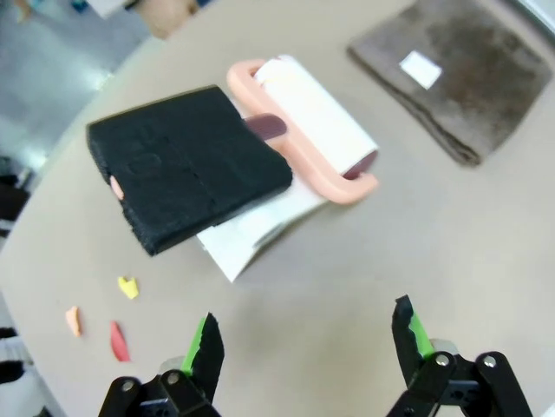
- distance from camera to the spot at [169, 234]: 132 mm.
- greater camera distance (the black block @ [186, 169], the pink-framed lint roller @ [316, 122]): The pink-framed lint roller.
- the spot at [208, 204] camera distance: 143 mm.
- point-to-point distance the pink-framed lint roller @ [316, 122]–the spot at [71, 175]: 285 mm.
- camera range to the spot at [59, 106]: 1285 mm.
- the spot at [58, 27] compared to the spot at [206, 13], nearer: The spot at [206, 13].
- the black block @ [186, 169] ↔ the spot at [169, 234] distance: 34 mm.
